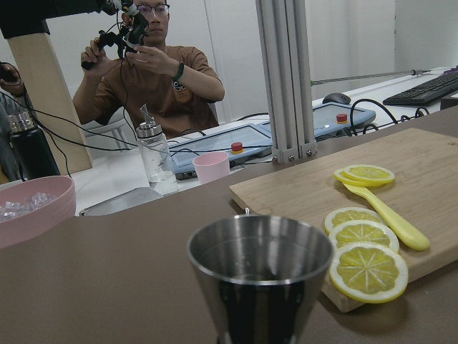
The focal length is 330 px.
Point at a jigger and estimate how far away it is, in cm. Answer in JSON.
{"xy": [260, 265], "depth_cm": 18.7}
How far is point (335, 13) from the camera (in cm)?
232.7
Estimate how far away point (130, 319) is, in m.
0.284
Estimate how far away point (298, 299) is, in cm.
14.0
